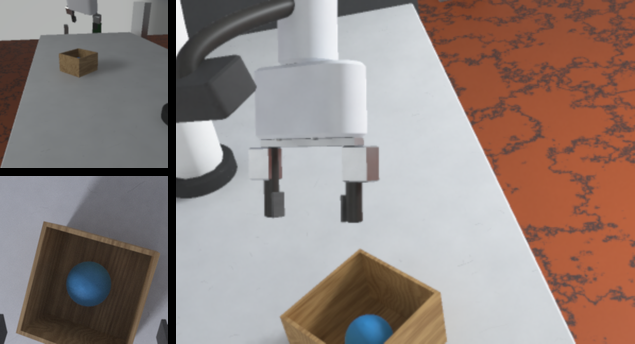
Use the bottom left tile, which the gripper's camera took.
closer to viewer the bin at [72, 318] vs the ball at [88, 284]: the ball
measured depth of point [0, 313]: 11.3 in
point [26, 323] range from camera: 8.8 in
